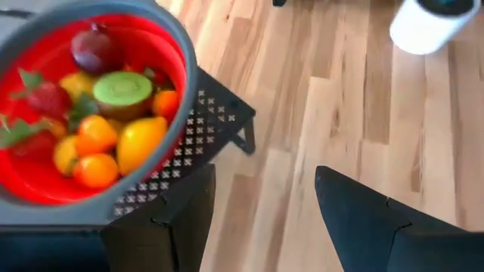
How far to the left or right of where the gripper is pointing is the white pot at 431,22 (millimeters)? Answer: Measured left/right from the fingertips, the white pot at 431,22 sits 274 millimeters right.
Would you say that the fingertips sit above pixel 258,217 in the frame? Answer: Yes.
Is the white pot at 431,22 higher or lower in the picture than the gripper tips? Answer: The white pot at 431,22 is higher in the picture.
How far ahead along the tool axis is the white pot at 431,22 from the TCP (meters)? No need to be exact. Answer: Along where the gripper points, the separation between its tips and the white pot at 431,22 is 0.31 meters.
